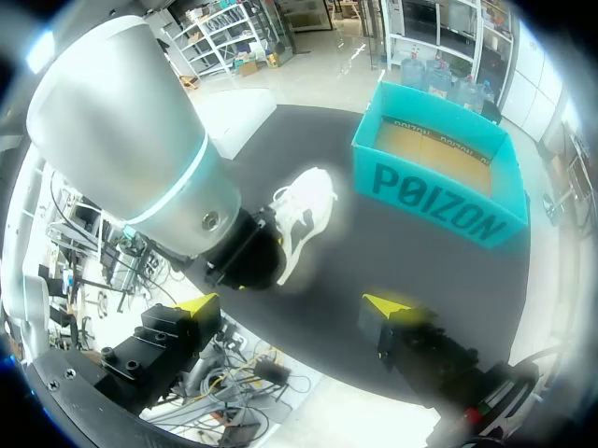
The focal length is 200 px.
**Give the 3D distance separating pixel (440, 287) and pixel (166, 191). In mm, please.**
474

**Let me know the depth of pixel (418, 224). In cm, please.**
38.3

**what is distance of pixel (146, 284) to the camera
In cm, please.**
151.7

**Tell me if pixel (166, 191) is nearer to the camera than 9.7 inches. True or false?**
true

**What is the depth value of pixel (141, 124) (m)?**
0.066

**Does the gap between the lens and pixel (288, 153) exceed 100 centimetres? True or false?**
false

